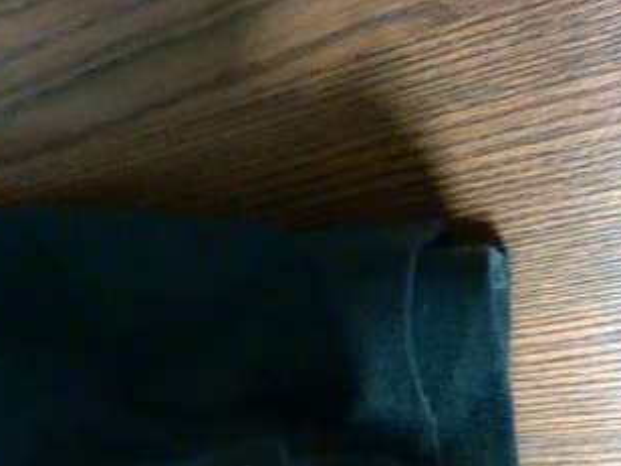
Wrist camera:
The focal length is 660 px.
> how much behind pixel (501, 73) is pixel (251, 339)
Looks like 3.1 centimeters.
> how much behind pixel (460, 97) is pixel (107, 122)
Looks like 2.4 centimeters.
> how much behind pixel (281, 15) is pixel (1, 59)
Looks like 2.2 centimeters.
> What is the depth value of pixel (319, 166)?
About 13.7 centimeters from the camera.
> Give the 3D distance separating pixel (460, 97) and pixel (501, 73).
They're about 0.8 centimeters apart.
